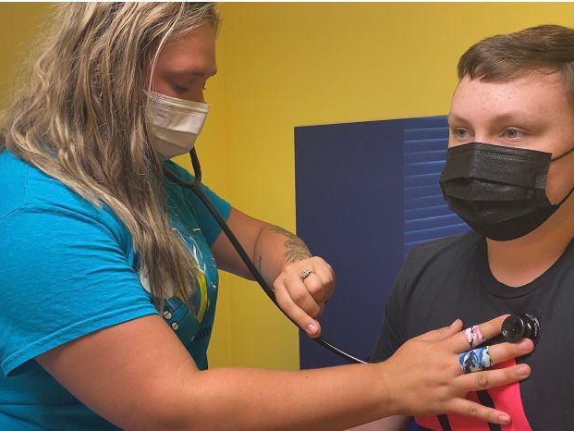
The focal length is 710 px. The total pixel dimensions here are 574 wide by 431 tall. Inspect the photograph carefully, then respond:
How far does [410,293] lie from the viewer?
1.32 m

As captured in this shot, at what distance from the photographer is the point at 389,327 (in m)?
1.35

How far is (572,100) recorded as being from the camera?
1076mm

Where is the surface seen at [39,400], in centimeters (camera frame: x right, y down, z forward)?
(-39, 29, 111)

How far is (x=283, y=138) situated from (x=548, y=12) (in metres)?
0.89

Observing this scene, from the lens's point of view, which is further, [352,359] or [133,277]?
[352,359]

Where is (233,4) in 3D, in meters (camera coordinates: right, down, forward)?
(-0.17, -0.68, 2.29)

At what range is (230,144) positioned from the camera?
2384 millimetres

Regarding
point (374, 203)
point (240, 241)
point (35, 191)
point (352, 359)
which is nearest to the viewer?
point (35, 191)

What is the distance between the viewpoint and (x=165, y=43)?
1158 mm

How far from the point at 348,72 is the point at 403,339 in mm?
875

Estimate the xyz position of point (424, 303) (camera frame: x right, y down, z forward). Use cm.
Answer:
(25, 16, 128)

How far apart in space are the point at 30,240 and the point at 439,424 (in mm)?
726

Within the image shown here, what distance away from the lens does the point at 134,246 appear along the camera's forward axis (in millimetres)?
1105

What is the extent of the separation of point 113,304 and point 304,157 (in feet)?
3.66

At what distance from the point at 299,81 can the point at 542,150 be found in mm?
1127

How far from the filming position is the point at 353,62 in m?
1.92

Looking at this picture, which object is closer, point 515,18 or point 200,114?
point 200,114

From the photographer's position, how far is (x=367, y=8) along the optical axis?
1869mm

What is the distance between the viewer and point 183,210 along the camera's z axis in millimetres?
1382

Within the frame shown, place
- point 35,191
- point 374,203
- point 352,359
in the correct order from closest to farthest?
1. point 35,191
2. point 352,359
3. point 374,203

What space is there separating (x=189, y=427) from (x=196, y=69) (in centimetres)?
58
